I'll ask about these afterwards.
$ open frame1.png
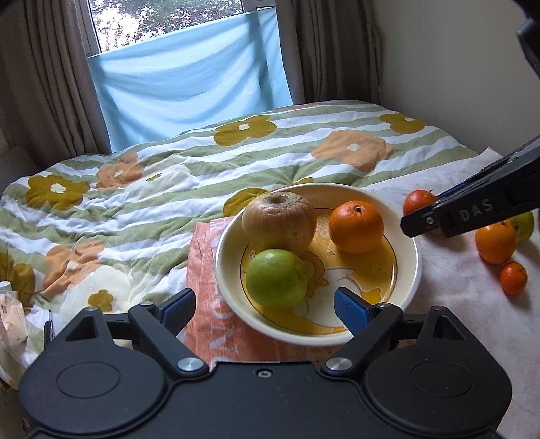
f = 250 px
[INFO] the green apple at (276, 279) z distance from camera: 0.195 m.
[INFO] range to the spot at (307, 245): 0.239 m.
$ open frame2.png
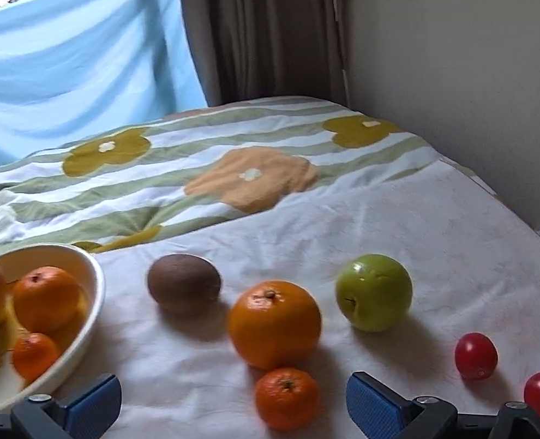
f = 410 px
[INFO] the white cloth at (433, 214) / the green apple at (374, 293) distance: 0.185 m.
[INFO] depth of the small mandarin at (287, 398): 0.207 m.
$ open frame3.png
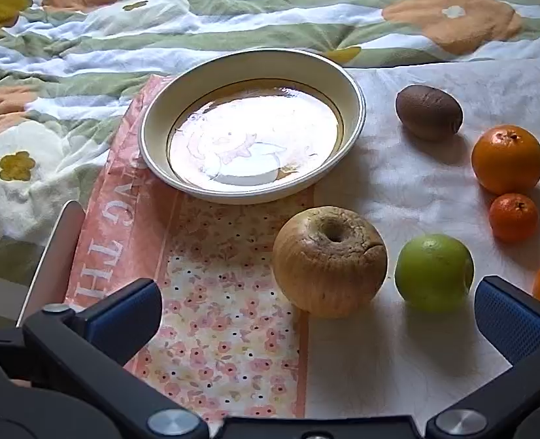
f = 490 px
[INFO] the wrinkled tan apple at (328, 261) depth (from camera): 0.282 m.
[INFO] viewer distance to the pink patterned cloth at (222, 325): 0.330 m.
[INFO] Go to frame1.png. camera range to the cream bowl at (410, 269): 0.200 m.
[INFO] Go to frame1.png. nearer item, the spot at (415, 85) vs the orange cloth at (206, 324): The orange cloth at (206, 324).
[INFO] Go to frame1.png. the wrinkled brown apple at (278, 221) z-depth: 0.219 m.
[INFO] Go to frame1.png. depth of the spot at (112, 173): 0.946 m.
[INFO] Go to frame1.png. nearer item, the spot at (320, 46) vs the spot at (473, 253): The spot at (473, 253).
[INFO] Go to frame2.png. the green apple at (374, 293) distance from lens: 0.257 m.
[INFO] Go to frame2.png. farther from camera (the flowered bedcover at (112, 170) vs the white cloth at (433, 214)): The flowered bedcover.
